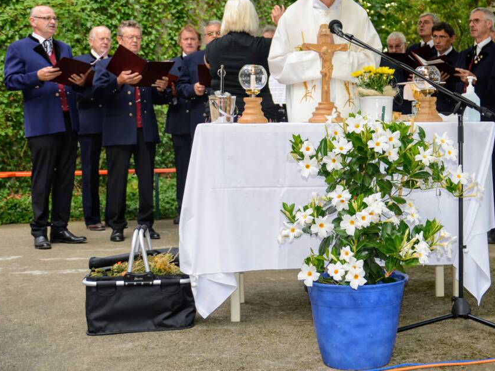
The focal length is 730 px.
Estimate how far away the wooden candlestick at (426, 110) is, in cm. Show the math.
Endpoints: (413, 119), (442, 119)
True size ≈ 17.4 cm
Apparent size = 442 - 413 = 29 px
Distance from the camera = focal length × true size / apparent size = 730 × 17.4 / 29 = 438.0 cm
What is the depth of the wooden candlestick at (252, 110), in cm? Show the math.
Endpoints: (237, 121), (268, 121)
True size ≈ 17.5 cm
Apparent size = 268 - 237 = 31 px
Distance from the camera = focal length × true size / apparent size = 730 × 17.5 / 31 = 412.1 cm
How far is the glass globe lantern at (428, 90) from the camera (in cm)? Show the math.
Endpoints: (426, 65), (428, 122)
True size ≈ 34.7 cm
Apparent size = √((428 - 426)² + (122 - 65)²) = 57 px
Distance from the camera = focal length × true size / apparent size = 730 × 34.7 / 57 = 444.4 cm
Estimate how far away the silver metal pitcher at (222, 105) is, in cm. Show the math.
Endpoints: (218, 90), (218, 123)
True size ≈ 19.5 cm
Apparent size = 123 - 90 = 33 px
Distance from the camera = focal length × true size / apparent size = 730 × 19.5 / 33 = 431.4 cm
